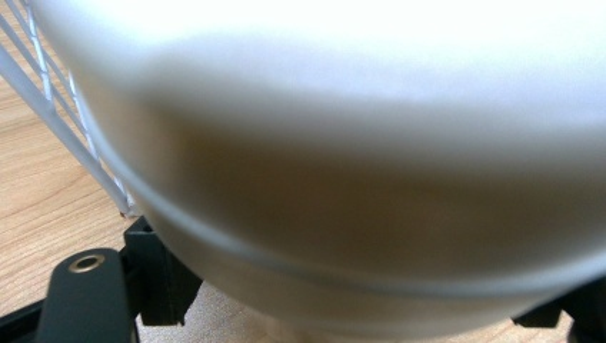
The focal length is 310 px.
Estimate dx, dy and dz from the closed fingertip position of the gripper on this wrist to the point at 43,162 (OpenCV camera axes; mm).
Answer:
(-140, -12, 42)

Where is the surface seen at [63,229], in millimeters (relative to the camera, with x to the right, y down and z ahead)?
(-104, 25, 134)

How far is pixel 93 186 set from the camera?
0.148 m

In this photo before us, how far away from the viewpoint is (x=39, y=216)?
137mm

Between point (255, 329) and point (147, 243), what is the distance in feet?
0.208

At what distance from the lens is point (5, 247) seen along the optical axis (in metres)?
0.128

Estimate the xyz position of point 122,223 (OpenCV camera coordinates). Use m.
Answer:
(-0.080, 0.023, 0.137)

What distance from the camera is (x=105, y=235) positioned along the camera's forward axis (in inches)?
5.24

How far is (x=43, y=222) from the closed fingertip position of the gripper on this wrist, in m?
0.127

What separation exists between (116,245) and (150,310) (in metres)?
0.075

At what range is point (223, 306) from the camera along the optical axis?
0.117 m

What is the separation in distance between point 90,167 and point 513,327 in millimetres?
137

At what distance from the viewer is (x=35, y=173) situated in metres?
0.151

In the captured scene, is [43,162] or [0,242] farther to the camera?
[43,162]

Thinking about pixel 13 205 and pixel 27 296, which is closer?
pixel 27 296

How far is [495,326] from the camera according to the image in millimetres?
96

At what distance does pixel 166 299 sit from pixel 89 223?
0.092m

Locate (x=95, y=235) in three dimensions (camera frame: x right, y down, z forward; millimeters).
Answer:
(-90, 27, 133)

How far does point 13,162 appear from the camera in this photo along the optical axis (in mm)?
155

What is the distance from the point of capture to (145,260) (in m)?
0.069
